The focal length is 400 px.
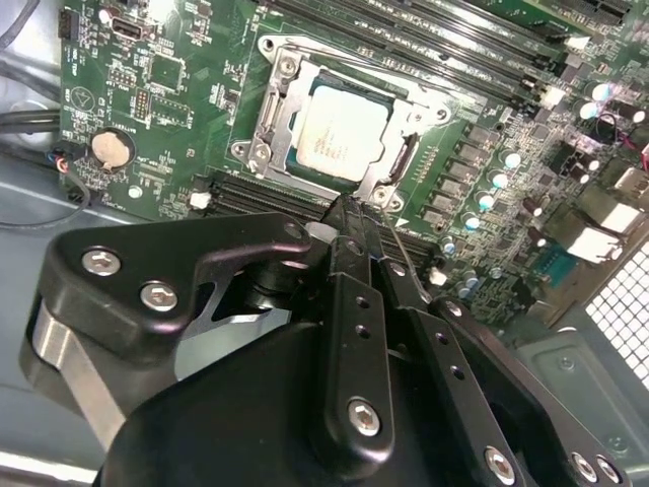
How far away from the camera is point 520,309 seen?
263 millimetres

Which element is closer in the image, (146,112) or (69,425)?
(69,425)

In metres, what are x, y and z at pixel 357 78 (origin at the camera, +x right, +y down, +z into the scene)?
(0.017, -0.080, 0.198)

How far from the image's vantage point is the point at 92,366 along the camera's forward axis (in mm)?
64

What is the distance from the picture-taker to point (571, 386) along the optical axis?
199 millimetres

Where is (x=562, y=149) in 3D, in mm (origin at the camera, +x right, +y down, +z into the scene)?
(129, -49, 214)

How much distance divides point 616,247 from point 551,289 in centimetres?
4.8

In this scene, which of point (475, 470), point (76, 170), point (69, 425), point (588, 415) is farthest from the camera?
point (76, 170)

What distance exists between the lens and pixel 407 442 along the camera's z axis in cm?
7.0

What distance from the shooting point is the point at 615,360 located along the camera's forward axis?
20.0 cm

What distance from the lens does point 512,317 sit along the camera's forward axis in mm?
273

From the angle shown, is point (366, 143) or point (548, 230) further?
point (548, 230)

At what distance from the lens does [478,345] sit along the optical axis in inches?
4.10

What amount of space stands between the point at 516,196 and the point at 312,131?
124mm

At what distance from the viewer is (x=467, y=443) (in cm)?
6.6

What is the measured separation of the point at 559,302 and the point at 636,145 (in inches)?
3.87

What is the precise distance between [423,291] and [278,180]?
0.423ft

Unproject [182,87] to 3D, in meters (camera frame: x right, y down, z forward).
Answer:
(-0.072, -0.079, 0.204)

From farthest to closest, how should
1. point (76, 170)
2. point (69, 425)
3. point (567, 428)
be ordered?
point (76, 170), point (69, 425), point (567, 428)

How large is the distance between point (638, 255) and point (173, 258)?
0.751 feet

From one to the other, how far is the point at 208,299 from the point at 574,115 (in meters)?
0.21

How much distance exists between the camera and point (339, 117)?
202 mm

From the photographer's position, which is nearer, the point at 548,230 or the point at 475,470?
the point at 475,470
